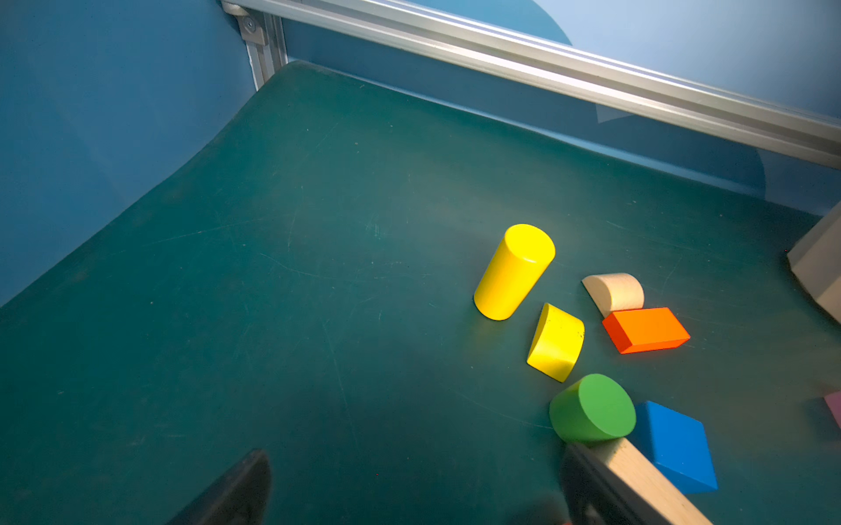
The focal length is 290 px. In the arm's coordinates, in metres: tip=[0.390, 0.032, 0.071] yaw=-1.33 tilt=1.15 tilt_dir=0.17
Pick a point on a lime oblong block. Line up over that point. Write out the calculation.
Lime oblong block: at (591, 411)
Where the gripper would land: (395, 480)
Error right in the picture ≈ 0.093 m
Error up in the picture ≈ 0.025 m
Picture right, in the arm's axes = (cos(yaw), sin(yaw)) = (cos(-1.33), sin(-1.33)) = (0.238, -0.971)
Picture up, in the arm's axes = (-sin(yaw), cos(yaw)) = (0.971, 0.238)
Move = error right · picture right + error up · picture up = 0.093 · (0.238, -0.971) + 0.025 · (0.971, 0.238) = (0.046, -0.084) m
Goal = tip + move = (0.390, 0.032) + (0.046, -0.084) = (0.436, -0.052) m
Distance to move = √(0.046² + (-0.084)²) = 0.096 m
Lined up to begin with (within 0.02 m)? 0.096 ≥ 0.02, so no
